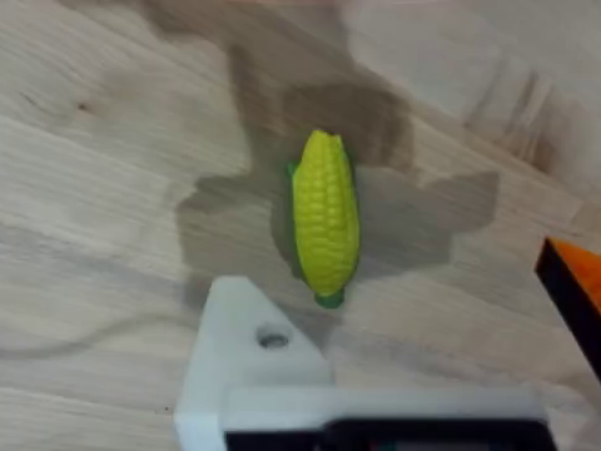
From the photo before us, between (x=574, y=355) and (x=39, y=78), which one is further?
(x=574, y=355)

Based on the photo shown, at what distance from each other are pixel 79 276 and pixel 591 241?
0.322 m

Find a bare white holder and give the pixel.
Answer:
[264, 363]

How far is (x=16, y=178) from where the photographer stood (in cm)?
21.2

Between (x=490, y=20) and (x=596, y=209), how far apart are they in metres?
0.154

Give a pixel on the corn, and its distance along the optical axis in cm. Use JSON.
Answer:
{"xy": [323, 216], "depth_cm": 22.1}

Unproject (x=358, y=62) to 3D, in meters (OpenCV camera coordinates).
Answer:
(0.029, -0.081, 0.226)

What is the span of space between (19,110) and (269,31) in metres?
0.113

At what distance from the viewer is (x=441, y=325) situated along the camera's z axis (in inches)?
11.92

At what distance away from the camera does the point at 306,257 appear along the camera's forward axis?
0.753 feet

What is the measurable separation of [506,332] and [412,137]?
0.561 ft

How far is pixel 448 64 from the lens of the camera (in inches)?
9.33

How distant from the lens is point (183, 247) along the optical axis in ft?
0.790

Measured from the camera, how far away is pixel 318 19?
21.5cm

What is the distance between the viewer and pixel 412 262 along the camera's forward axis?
27.8 cm

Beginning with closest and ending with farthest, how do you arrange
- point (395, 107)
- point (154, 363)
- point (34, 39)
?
point (34, 39) < point (395, 107) < point (154, 363)

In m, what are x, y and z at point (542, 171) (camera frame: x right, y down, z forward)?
(0.151, -0.034, 0.275)

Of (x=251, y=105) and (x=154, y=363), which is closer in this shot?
(x=251, y=105)

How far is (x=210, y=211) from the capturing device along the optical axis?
0.777ft
